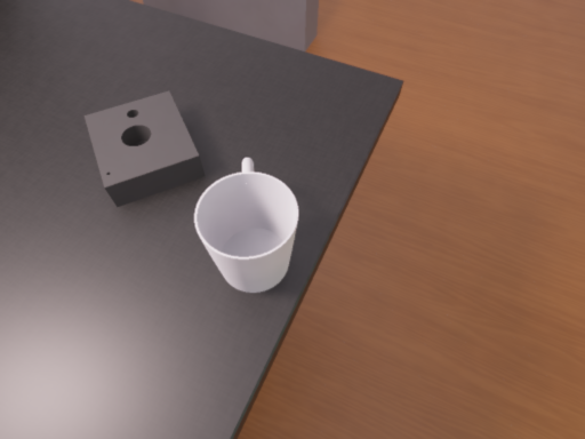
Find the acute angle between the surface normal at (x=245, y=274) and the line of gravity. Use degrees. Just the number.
85
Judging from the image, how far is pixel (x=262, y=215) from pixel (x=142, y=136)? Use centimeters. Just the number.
19.1
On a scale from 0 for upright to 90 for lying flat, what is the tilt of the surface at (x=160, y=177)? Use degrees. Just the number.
0
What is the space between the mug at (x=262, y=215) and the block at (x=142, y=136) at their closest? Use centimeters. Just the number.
6.1
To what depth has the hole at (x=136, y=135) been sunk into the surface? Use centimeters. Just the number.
2.6
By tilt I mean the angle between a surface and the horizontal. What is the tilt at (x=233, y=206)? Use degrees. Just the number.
85
